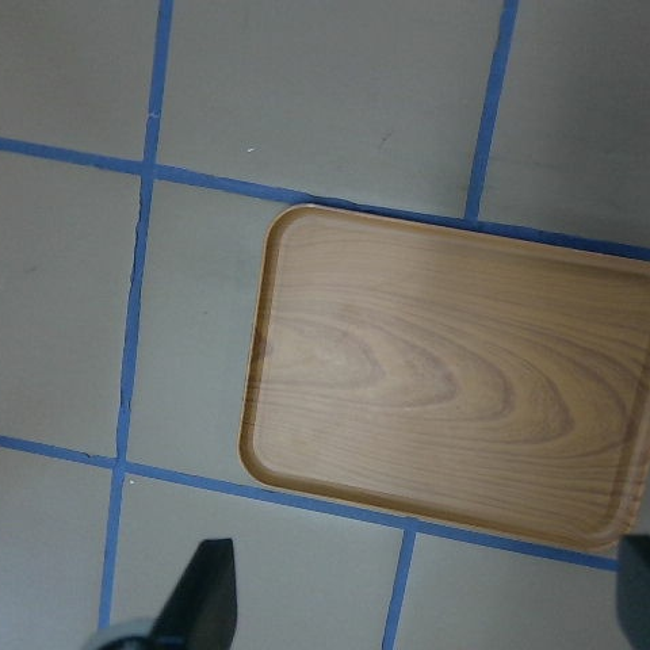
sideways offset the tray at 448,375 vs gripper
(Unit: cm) right 4.4 cm
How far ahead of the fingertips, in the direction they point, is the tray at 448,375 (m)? 0.312 m
